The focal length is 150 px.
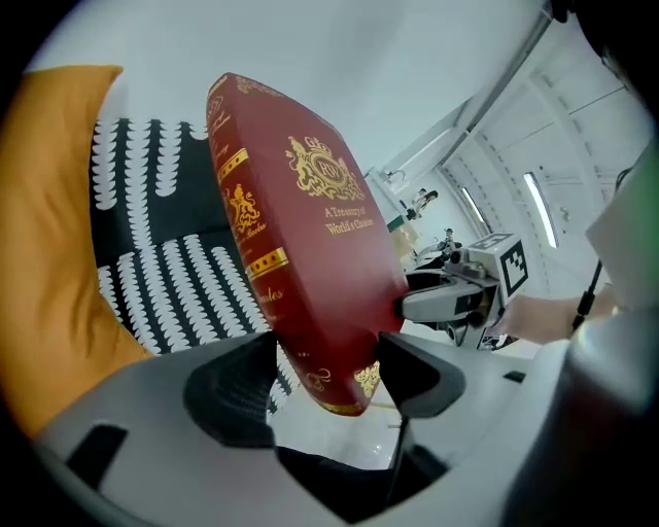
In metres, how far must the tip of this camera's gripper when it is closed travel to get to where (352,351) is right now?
0.033

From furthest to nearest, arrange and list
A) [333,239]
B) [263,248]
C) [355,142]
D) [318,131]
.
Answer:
[355,142] > [318,131] > [333,239] > [263,248]

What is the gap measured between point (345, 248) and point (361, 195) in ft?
0.215

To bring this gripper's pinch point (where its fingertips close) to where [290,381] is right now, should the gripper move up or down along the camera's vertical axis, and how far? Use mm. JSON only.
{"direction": "down", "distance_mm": 275}

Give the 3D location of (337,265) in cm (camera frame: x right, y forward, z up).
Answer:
(0.5, 8.9, -0.2)

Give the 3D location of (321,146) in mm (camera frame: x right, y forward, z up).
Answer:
(-6, 111, 94)

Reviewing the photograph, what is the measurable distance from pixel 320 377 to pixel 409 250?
3113 mm

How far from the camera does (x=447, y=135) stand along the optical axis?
1.966 m

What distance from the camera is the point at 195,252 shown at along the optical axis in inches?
14.22

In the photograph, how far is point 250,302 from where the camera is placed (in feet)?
1.306

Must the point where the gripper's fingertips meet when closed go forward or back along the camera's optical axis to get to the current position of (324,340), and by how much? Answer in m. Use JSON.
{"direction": "back", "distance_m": 0.042}

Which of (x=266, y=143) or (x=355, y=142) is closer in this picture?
(x=266, y=143)

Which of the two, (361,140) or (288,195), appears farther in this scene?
(361,140)

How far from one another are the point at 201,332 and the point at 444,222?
580.7 centimetres

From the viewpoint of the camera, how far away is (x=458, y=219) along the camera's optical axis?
4.041 metres

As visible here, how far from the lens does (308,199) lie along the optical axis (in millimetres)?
87

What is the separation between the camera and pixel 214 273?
371mm

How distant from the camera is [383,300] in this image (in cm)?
11.1

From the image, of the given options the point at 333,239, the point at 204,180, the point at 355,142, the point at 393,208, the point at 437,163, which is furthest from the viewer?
the point at 437,163

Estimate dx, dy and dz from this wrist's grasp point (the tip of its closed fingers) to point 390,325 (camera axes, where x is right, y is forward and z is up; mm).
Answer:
(39, -1, 4)

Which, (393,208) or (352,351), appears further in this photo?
(393,208)

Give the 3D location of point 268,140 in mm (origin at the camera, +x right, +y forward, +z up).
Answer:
(-36, 76, 73)

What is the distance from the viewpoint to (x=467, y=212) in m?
3.874

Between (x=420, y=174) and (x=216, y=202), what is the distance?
16.232 feet

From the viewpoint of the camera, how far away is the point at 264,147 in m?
0.072

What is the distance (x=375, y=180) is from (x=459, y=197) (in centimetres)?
474.9

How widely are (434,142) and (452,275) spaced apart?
329.2 cm
